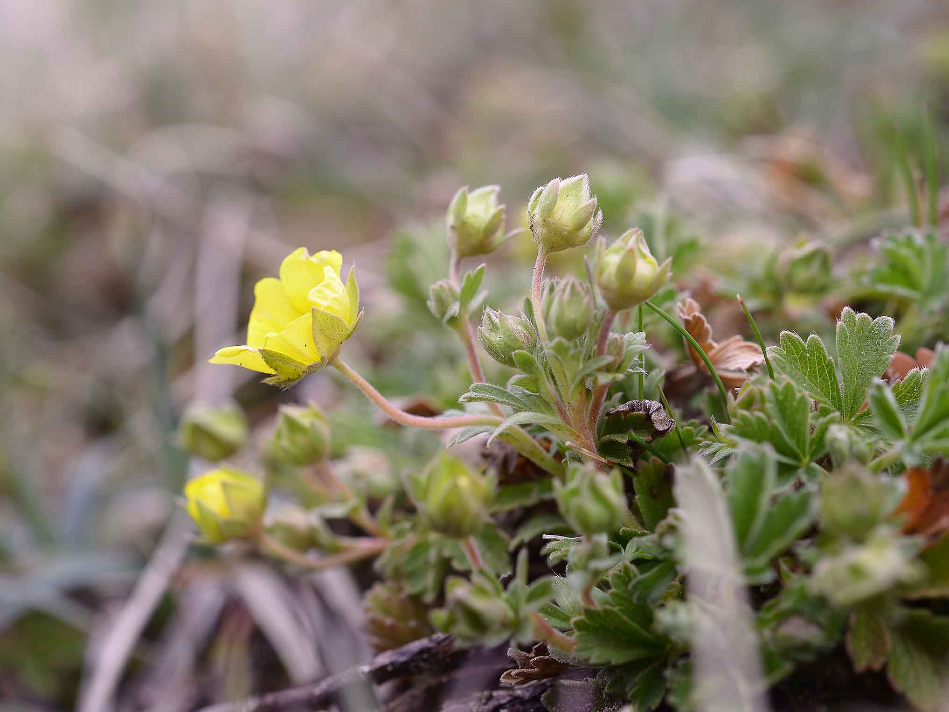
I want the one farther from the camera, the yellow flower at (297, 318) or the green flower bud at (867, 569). yellow flower
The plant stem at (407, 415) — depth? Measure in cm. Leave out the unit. 9.9
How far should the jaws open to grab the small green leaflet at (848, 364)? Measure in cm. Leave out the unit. 1.2
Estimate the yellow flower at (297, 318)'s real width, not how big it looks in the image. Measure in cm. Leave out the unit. 1.4
